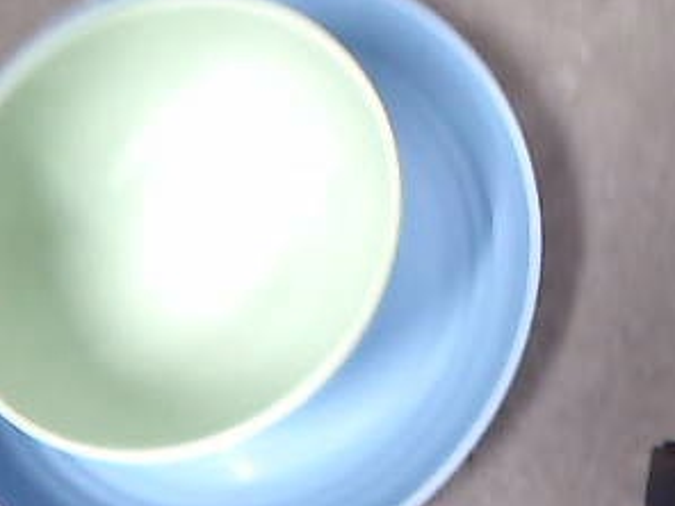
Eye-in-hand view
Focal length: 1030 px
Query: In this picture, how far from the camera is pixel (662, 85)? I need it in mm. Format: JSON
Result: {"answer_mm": 325}
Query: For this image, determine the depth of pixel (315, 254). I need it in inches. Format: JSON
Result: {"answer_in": 12.9}
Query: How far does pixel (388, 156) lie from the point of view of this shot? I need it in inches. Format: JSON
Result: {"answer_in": 11.2}
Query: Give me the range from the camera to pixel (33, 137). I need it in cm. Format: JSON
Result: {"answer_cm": 32.1}
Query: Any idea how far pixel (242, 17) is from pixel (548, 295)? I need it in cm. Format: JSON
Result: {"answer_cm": 12.4}
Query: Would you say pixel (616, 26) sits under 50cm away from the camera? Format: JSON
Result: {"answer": true}
